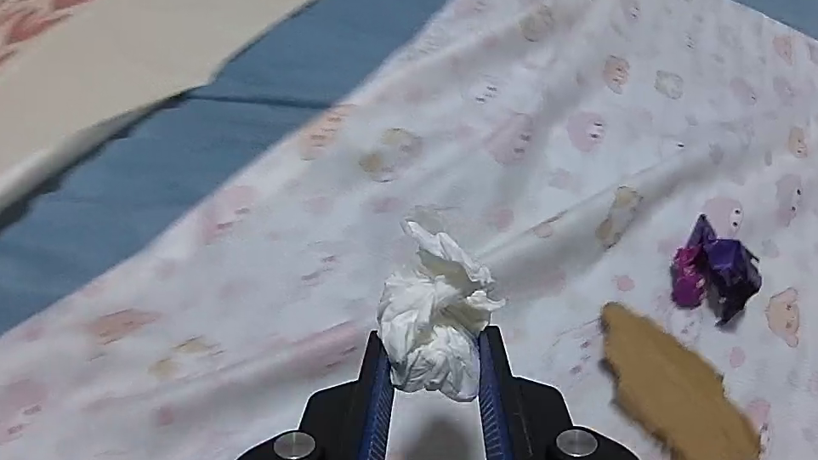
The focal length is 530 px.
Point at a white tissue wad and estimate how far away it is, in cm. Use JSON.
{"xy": [434, 309], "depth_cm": 12.5}
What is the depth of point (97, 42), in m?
0.385
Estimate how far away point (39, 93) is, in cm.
34.0
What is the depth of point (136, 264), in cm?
23.4
